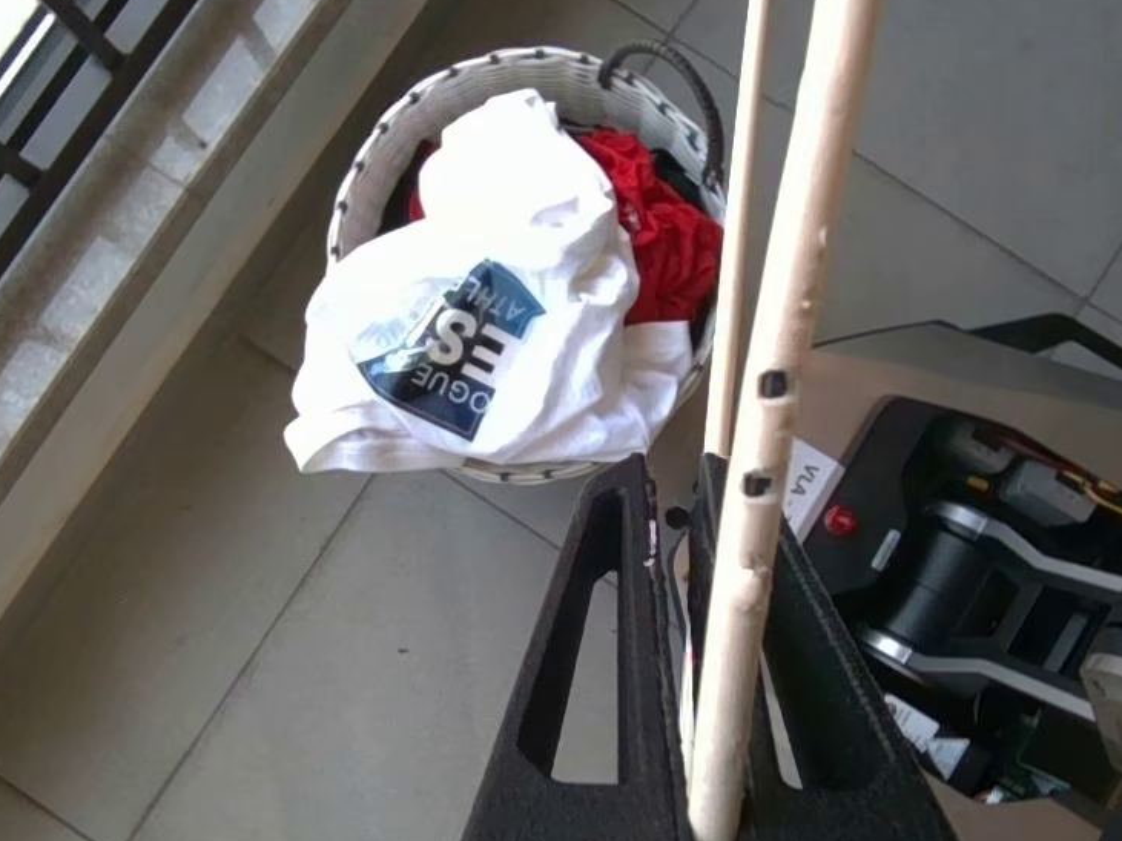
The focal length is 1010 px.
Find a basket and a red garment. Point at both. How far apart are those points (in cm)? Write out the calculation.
Basket: at (599, 92), depth ≈ 87.4 cm
Red garment: at (674, 230), depth ≈ 83.3 cm
Gap across the image ≈ 14.7 cm
Depth gap = 87.4 - 83.3 = 4.1 cm
Straight-line distance = sqrt(gap across the image^2 + depth gap^2) = sqrt(14.7^2 + 4.1^2) = 15.3 cm
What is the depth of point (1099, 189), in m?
1.185
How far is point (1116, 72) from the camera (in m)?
1.186
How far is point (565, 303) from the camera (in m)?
0.772
